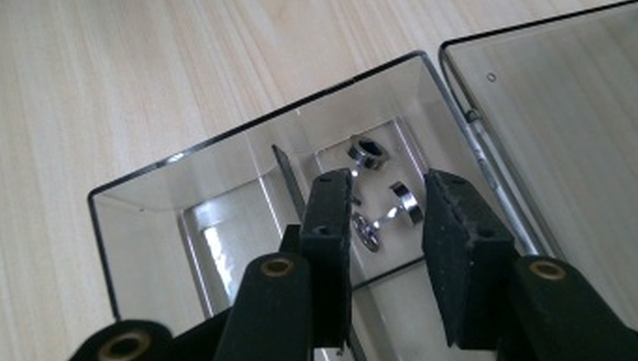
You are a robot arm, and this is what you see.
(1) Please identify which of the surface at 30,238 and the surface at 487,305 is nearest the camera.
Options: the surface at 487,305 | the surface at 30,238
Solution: the surface at 487,305
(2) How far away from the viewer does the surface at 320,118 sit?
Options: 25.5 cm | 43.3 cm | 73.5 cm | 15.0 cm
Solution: 15.0 cm
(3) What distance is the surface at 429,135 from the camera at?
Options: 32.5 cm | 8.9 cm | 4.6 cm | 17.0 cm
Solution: 17.0 cm
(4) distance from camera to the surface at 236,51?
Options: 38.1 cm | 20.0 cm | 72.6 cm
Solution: 20.0 cm
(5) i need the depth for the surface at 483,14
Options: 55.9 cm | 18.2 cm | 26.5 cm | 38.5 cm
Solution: 18.2 cm
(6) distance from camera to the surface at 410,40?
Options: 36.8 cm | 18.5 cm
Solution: 18.5 cm
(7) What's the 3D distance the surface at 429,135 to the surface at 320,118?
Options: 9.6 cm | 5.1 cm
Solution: 5.1 cm
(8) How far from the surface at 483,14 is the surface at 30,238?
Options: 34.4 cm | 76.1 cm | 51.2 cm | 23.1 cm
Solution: 23.1 cm
